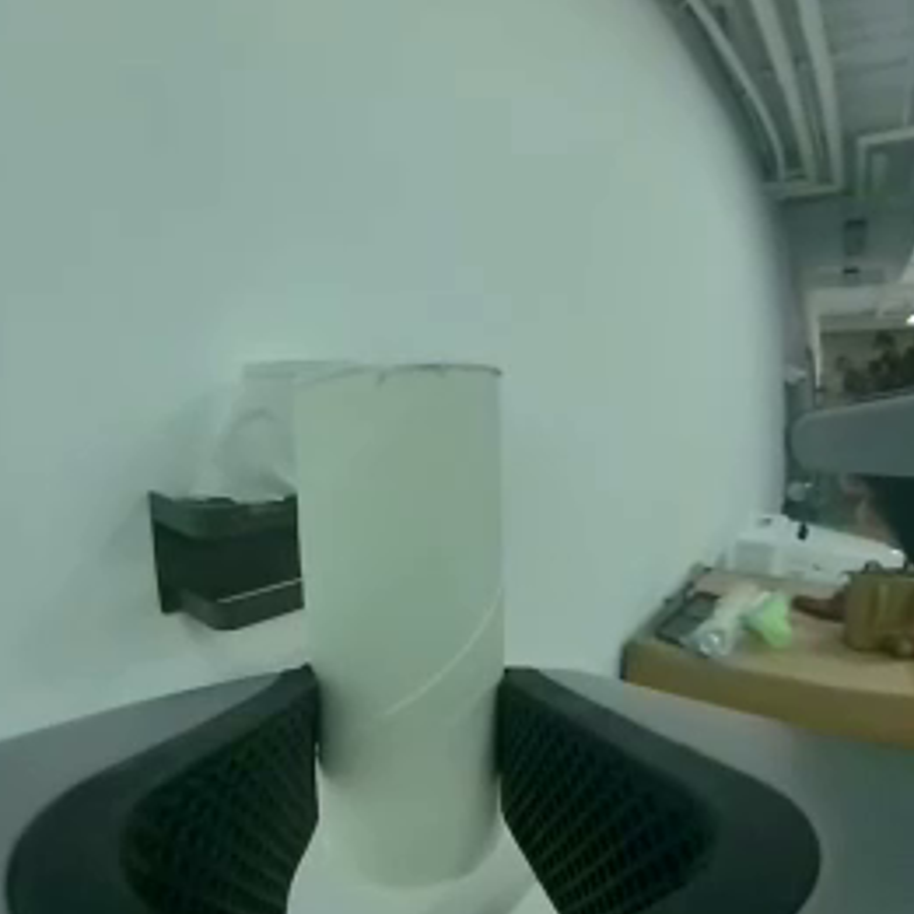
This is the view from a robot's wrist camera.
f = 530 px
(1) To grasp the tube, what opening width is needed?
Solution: about 4 centimetres
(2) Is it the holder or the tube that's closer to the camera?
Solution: the tube
